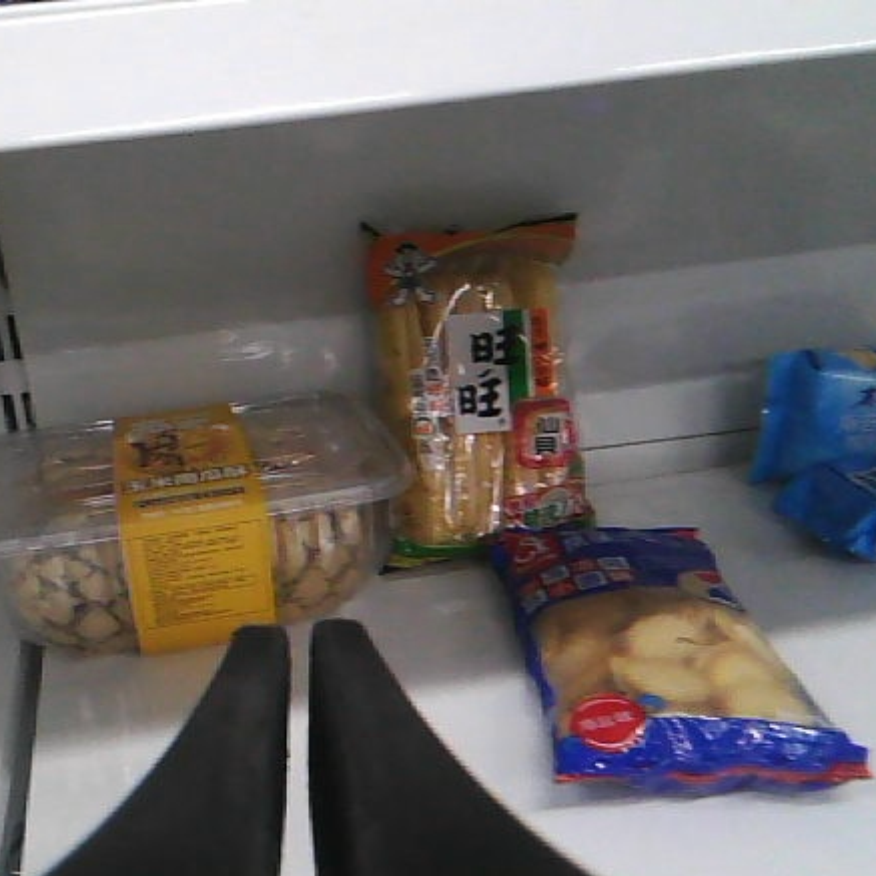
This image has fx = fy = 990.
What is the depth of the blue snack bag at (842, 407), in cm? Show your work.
True size ≈ 6.5 cm
Edges: (839, 352), (845, 456)
Apparent size = sqrt((845 - 839)^2 + (456 - 352)^2) = 104 px
Depth = focal length * true size / apparent size = 990 * 6.5 / 104 = 61.9 cm
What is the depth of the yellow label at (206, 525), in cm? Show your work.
True size ≈ 7.2 cm
Edges: (120, 538), (267, 517)
Apparent size = sqrt((267 - 120)^2 + (538 - 517)^2) = 148 px
Depth = focal length * true size / apparent size = 990 * 7.2 / 148 = 48.2 cm
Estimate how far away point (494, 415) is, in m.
0.58
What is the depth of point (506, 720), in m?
0.46
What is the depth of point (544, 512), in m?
0.58
